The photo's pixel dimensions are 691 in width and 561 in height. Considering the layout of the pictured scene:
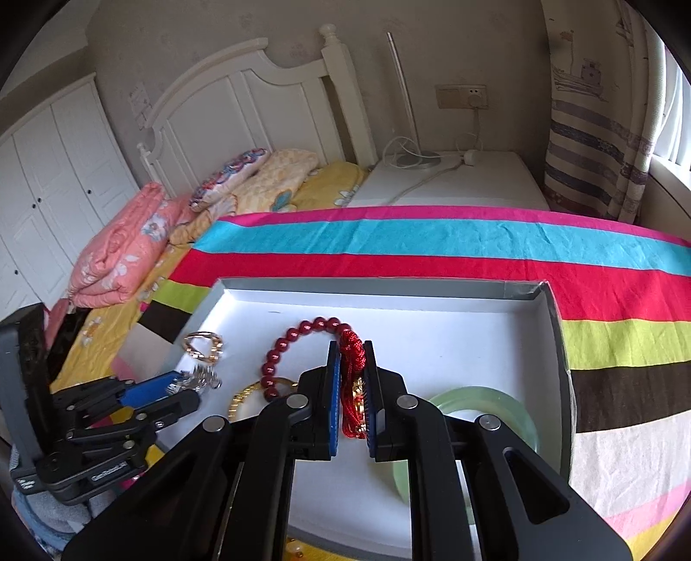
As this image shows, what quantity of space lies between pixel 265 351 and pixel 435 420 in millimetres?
166

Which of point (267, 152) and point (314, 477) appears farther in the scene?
point (267, 152)

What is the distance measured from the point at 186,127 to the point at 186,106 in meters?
0.122

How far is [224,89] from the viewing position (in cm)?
81.6

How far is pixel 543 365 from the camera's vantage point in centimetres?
12.3

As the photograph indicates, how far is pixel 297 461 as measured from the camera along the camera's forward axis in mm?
133

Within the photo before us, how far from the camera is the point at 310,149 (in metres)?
0.946

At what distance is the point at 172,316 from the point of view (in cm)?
28.2

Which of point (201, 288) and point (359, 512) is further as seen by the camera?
point (201, 288)

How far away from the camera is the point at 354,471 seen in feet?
0.401

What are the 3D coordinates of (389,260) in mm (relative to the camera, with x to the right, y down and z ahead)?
(39, -23, 247)

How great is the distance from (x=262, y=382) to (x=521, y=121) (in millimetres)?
986

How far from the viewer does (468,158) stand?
65.7 centimetres

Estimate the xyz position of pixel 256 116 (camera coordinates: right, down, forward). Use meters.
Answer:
(-0.374, -0.697, 0.889)

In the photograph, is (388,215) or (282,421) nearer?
(282,421)

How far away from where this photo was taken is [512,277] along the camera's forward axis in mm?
191

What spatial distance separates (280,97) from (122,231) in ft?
2.634

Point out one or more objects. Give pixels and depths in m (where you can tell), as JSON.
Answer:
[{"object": "white nightstand", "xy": [454, 181], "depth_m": 0.620}, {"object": "jade bangle", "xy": [498, 400]}, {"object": "folded pink quilt", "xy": [125, 246], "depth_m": 0.745}, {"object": "red cord bracelet", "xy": [352, 376]}]
